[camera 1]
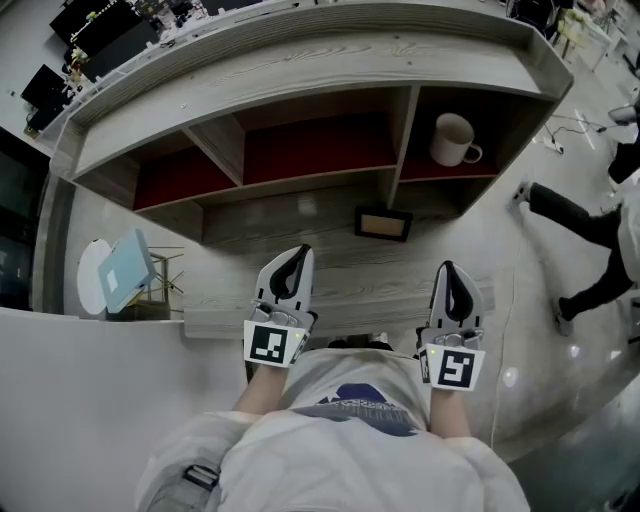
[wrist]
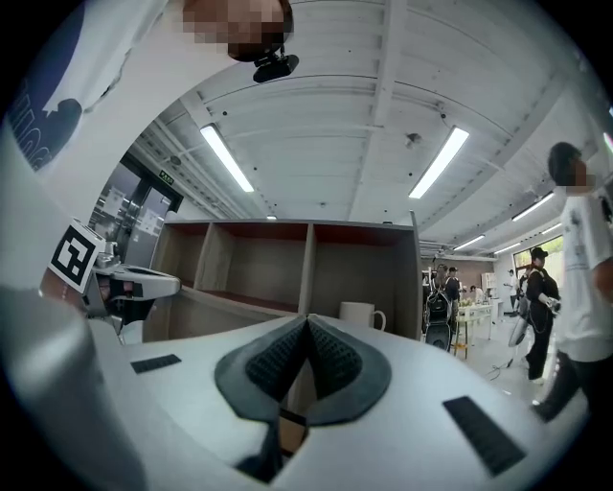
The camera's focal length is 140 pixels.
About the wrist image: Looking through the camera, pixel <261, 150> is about 1.90 metres away.
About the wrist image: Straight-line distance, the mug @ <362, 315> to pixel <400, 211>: 3.41 metres.
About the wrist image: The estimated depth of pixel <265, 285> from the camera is 0.44 metres.
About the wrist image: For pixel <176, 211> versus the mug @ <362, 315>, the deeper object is pixel <176, 211>.
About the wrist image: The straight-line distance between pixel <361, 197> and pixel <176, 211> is 4.02 metres.
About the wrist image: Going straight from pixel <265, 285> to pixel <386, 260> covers 0.38 metres.
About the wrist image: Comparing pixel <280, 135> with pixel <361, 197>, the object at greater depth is pixel <361, 197>.
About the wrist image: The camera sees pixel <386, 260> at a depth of 0.41 metres.
